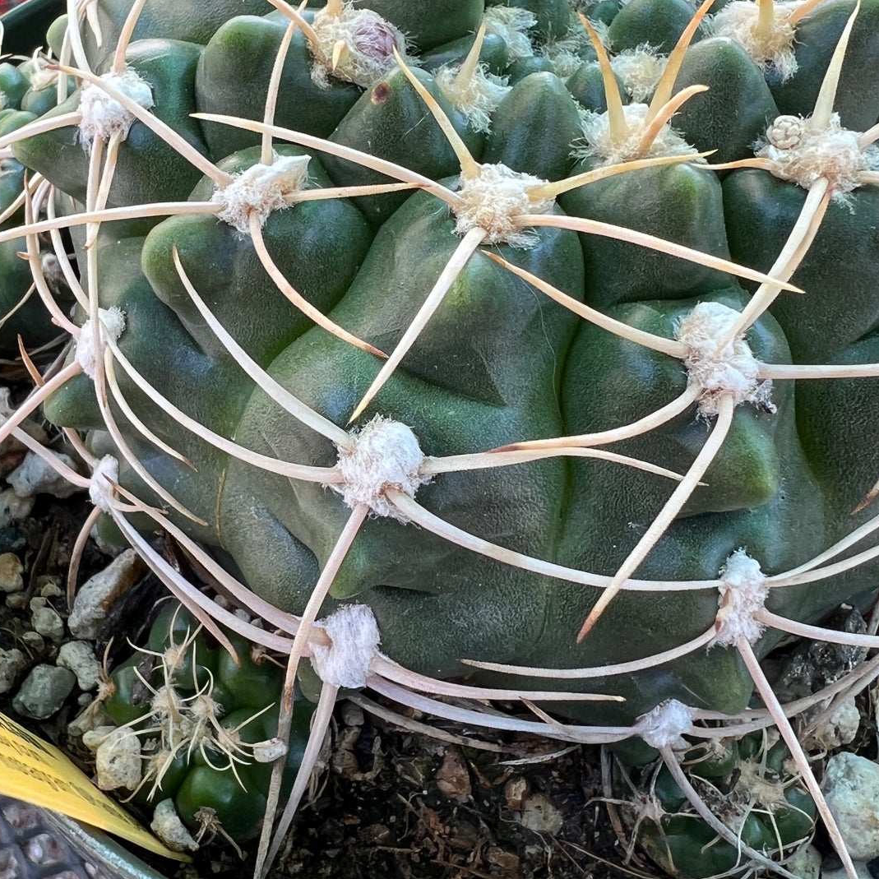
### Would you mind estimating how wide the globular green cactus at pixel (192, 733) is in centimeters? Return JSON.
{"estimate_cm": 2.9}

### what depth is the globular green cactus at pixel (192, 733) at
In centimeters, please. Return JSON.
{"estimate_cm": 23.7}

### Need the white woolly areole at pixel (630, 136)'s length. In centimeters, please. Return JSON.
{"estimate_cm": 1.2}

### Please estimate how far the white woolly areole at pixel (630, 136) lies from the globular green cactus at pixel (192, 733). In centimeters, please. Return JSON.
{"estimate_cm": 9.9}

